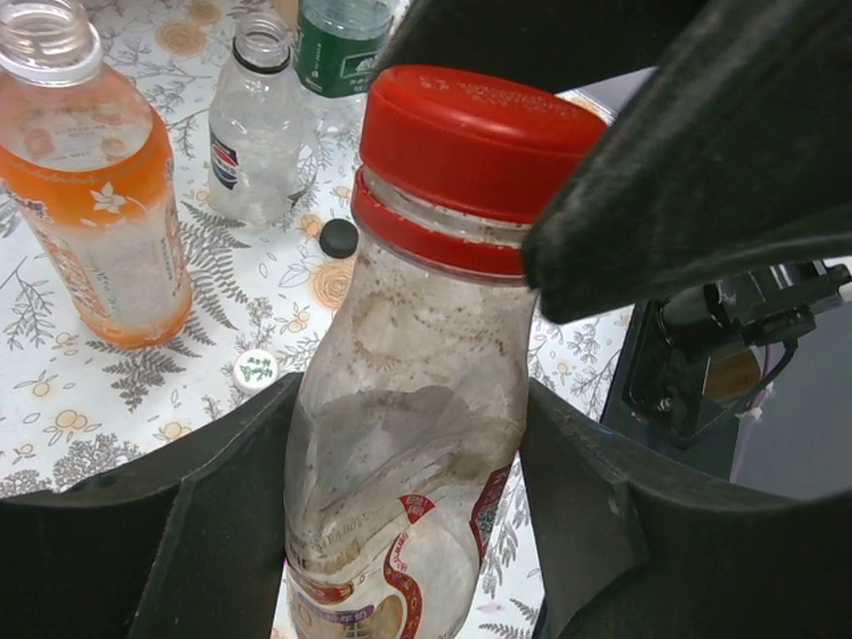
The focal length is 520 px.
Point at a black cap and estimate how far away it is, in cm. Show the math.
Pixel: (338, 238)
Opposite edges: (338, 218), (338, 257)
Span in the image = 257 - 218 = 39 px
Physical span ≈ 3.1 cm
Depth = focal length * physical span / span in the image = 520 * 3.1 / 39 = 41.3 cm
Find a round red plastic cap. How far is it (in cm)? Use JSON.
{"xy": [477, 145], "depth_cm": 7.1}
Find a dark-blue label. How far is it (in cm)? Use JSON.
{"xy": [222, 156], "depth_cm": 32.3}
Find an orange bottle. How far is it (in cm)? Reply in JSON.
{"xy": [87, 165], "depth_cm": 18.6}
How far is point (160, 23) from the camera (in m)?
0.444
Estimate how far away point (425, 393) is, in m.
0.101
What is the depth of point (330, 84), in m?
0.395
